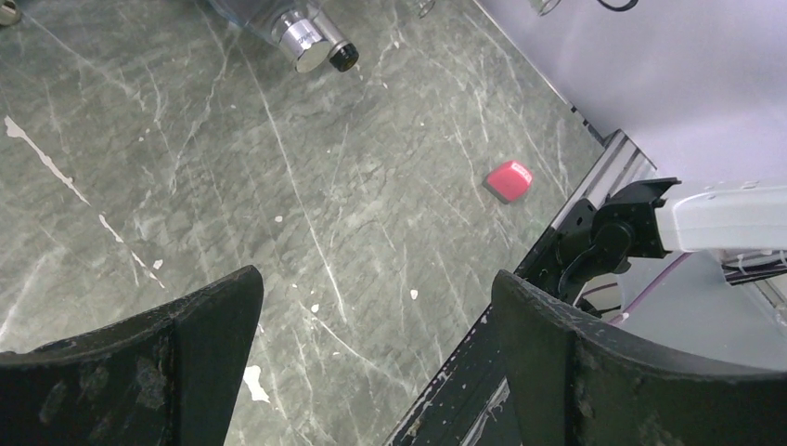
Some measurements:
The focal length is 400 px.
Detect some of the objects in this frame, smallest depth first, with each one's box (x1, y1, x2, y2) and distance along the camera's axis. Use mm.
- clear bottle: [210, 0, 332, 72]; 288 mm
- red plastic object: [483, 161, 533, 203]; 483 mm

